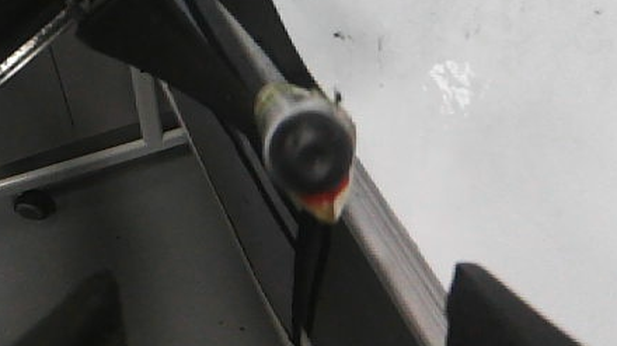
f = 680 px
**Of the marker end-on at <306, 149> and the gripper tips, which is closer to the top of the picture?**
the marker end-on at <306, 149>

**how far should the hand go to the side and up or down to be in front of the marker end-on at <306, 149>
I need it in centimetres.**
right: 0.4; up: 1.1

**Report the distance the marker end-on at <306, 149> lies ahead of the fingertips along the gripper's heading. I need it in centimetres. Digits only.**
5.0

